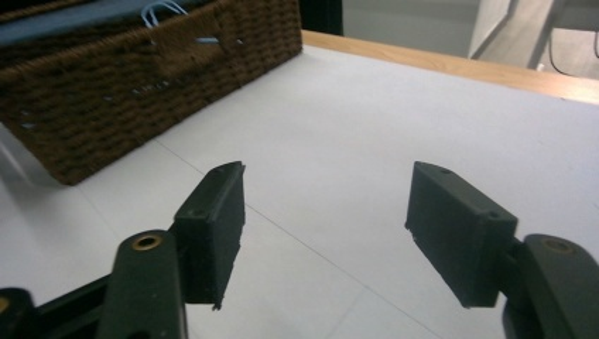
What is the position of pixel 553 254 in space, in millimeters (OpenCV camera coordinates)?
(52, 18, 63)

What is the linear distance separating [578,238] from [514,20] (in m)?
2.44

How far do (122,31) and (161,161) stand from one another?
1.088ft

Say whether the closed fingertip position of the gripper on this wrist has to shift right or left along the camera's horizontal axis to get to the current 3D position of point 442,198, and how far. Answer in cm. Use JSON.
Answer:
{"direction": "right", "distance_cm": 3.1}

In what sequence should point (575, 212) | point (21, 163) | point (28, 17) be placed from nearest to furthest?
point (575, 212)
point (21, 163)
point (28, 17)

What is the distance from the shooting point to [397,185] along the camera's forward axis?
0.26 m

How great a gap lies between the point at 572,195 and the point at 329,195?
0.18 m

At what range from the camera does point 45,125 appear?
10.92 inches

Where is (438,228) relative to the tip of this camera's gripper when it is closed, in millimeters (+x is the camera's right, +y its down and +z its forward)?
(31, 10, -25)

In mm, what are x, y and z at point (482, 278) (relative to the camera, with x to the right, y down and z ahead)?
(44, 27, 73)

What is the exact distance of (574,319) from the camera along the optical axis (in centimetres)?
4.8

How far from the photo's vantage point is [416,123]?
1.052 ft

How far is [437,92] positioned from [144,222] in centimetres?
33.9

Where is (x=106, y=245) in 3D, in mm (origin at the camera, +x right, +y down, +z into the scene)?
(-160, 63, 254)

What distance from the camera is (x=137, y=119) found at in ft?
1.11

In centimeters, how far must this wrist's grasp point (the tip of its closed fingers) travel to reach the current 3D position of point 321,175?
17.0

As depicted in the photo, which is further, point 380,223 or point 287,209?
point 287,209

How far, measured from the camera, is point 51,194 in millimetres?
309

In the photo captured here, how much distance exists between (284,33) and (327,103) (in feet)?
0.49

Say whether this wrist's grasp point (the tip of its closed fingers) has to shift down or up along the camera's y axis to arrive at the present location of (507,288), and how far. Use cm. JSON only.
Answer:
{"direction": "down", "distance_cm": 2.1}

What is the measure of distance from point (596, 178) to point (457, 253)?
249 mm

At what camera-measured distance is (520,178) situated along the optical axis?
0.816ft

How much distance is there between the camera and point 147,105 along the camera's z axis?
343 millimetres

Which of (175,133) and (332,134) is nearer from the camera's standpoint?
(332,134)

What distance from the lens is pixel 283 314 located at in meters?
0.20

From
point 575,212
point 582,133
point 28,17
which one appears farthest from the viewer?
point 28,17

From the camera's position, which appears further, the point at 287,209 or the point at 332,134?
the point at 332,134
